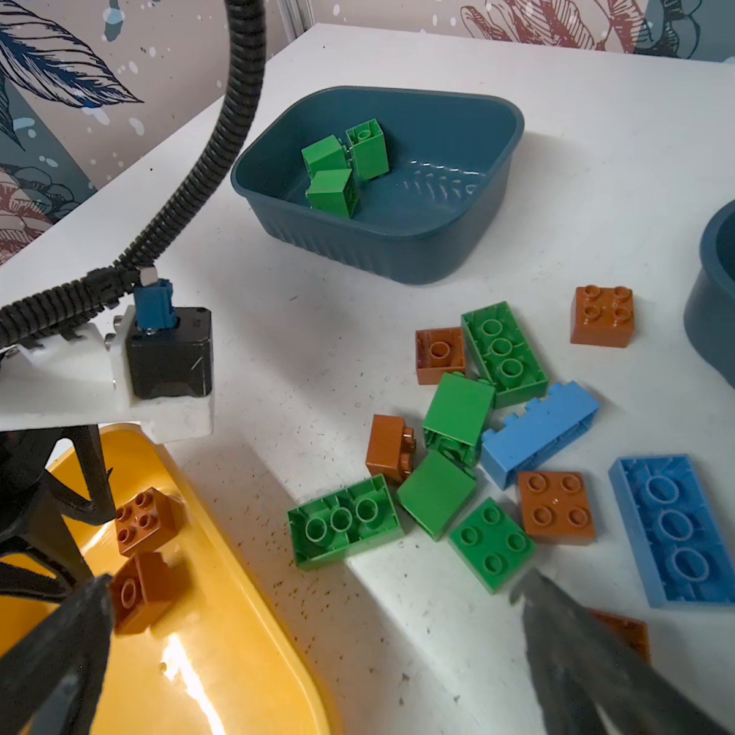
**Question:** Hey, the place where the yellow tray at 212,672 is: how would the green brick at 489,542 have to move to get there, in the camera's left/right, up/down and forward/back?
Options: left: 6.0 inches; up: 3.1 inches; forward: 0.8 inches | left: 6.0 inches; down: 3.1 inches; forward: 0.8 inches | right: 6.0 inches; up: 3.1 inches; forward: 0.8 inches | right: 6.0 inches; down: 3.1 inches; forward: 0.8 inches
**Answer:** left: 6.0 inches; down: 3.1 inches; forward: 0.8 inches

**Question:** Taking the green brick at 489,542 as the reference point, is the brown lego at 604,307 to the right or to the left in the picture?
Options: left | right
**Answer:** right

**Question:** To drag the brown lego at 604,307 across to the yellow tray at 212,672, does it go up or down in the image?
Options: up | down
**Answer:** down

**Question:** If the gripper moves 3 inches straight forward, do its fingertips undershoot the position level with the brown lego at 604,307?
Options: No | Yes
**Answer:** Yes

